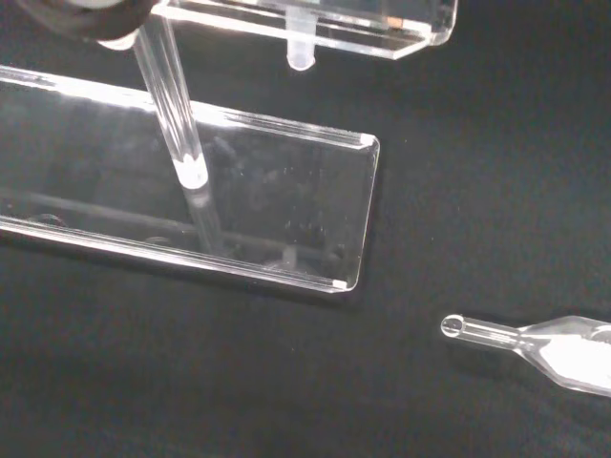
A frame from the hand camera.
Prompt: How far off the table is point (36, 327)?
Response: 0.0 centimetres

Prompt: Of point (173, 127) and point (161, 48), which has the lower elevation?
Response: point (173, 127)

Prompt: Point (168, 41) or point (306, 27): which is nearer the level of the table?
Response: point (168, 41)

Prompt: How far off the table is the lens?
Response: 29.6 centimetres

